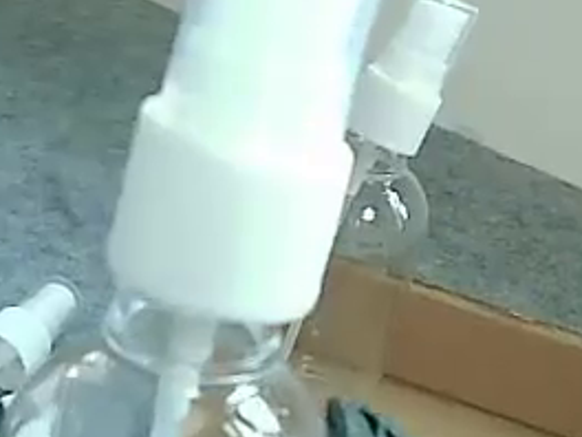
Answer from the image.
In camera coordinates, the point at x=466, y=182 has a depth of 48 cm.
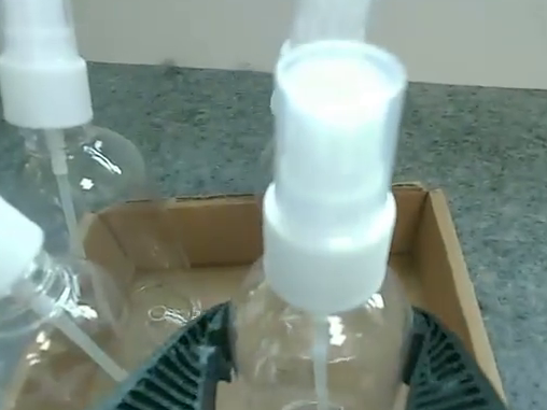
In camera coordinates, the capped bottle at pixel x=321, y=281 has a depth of 8 cm.
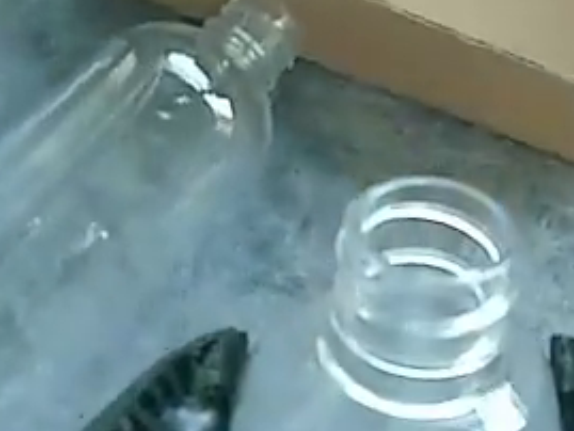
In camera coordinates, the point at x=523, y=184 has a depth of 23 cm.
